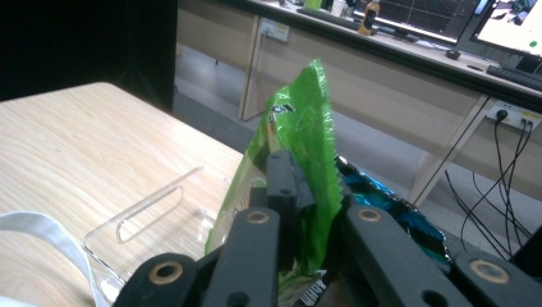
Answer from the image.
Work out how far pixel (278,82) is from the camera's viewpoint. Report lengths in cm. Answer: ~165.7 cm
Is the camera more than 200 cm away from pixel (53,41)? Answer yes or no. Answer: no
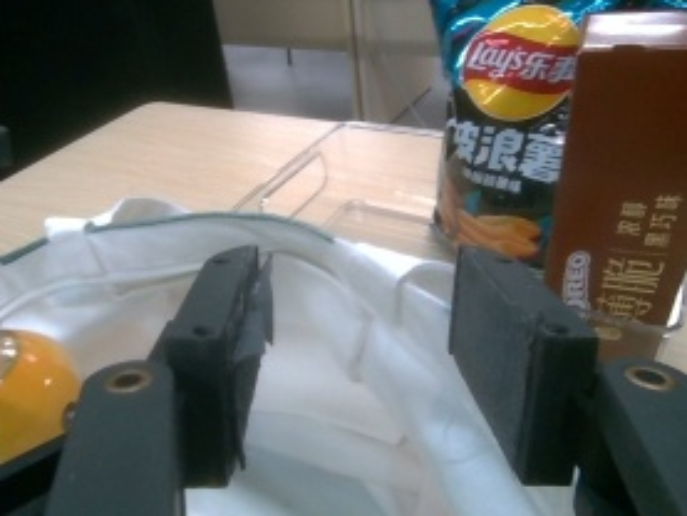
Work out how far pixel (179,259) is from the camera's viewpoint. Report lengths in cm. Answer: ~24.8 cm
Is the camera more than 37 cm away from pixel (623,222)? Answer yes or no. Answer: no
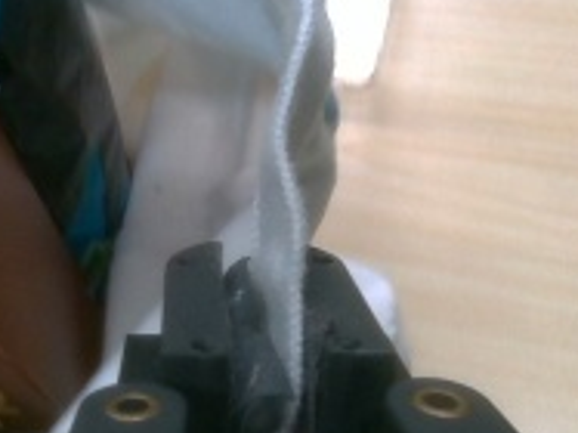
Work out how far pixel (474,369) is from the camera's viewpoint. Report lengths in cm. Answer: ~24.0 cm
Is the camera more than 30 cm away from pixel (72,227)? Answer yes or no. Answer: no
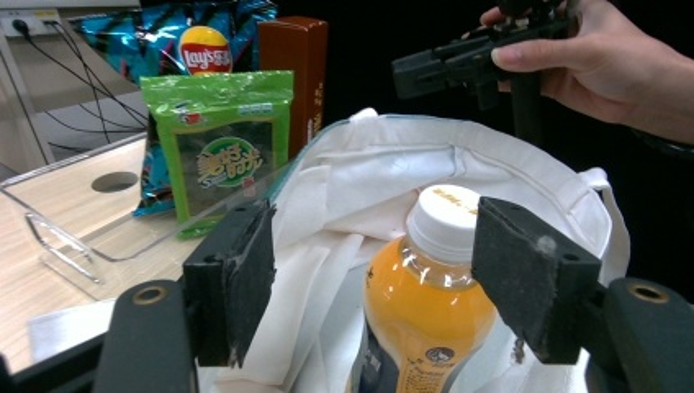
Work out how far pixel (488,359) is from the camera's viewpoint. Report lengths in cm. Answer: ~25.8 cm
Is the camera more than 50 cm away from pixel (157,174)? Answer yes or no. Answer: no
